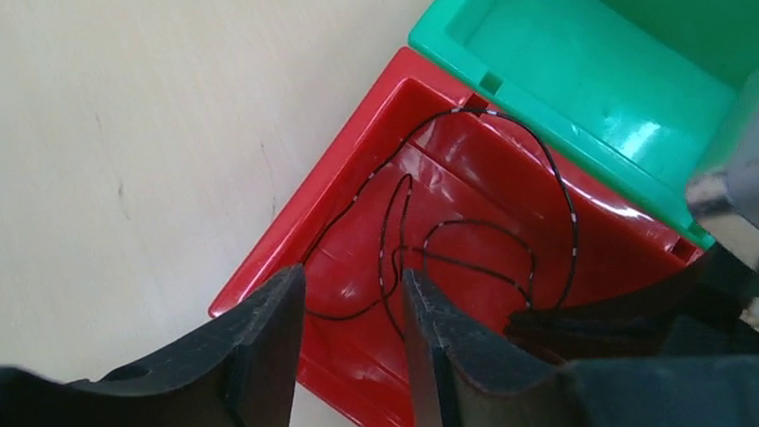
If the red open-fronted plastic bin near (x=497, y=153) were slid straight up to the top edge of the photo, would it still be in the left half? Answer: no
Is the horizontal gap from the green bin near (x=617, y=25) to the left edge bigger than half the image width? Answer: yes
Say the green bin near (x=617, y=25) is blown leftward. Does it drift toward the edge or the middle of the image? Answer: the middle
